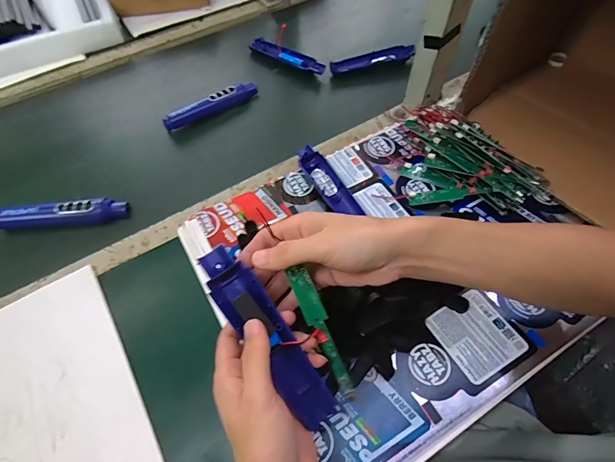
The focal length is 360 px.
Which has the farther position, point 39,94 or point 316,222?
point 39,94

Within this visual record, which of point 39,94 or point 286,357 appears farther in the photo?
point 39,94

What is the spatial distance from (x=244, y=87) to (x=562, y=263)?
547 millimetres

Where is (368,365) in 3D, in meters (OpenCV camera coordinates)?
(0.066, 0.144, 0.387)

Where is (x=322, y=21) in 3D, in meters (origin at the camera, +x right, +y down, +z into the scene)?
(0.036, -0.491, 0.844)

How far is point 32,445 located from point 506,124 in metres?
0.820

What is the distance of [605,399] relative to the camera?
2.218 feet

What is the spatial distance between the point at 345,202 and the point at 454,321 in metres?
0.202

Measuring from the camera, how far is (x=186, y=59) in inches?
29.44

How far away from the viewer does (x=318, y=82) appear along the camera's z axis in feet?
2.230

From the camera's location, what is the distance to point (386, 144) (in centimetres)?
55.6

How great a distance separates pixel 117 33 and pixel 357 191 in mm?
607

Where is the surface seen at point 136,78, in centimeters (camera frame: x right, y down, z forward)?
(-33.4, -29.9, 70.5)

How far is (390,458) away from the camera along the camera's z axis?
13.36 inches

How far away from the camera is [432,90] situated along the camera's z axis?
1.868 ft

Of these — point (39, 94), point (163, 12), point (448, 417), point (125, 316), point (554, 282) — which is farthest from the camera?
point (163, 12)

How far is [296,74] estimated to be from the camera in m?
0.679

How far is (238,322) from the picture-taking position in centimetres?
29.4

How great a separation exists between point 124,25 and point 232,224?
1.925ft

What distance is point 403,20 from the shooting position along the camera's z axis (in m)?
0.798

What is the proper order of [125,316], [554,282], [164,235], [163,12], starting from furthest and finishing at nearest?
[163,12] > [164,235] > [125,316] > [554,282]

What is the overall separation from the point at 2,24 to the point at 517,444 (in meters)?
1.065

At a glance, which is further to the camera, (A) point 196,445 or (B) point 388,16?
(B) point 388,16
